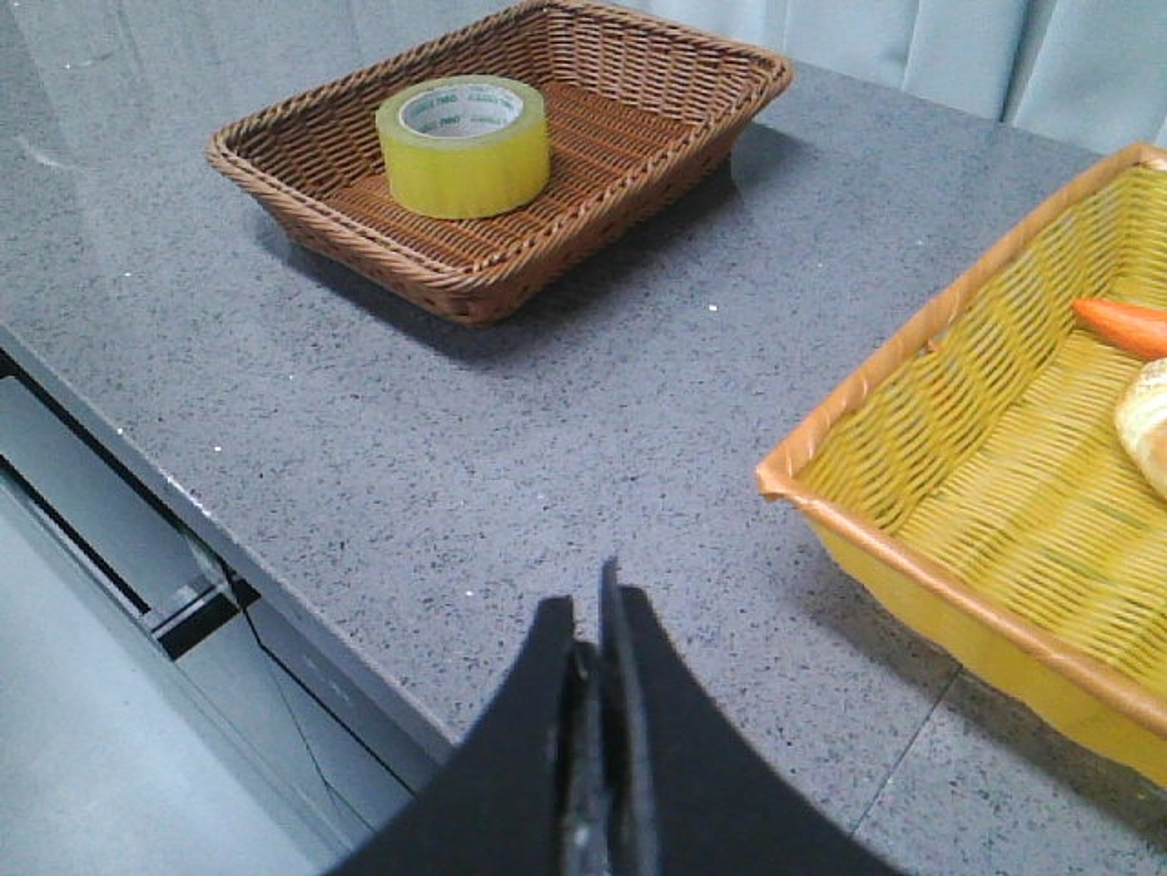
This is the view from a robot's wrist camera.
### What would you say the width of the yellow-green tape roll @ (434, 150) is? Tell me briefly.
For the yellow-green tape roll @ (434, 150), the width is 10.5 cm.

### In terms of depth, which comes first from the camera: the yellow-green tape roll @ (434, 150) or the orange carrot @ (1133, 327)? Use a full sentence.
From the camera's viewpoint, the closer of the yellow-green tape roll @ (434, 150) and the orange carrot @ (1133, 327) is the orange carrot.

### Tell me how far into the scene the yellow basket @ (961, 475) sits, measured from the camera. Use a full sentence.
The camera is separated from the yellow basket @ (961, 475) by 42.1 cm.

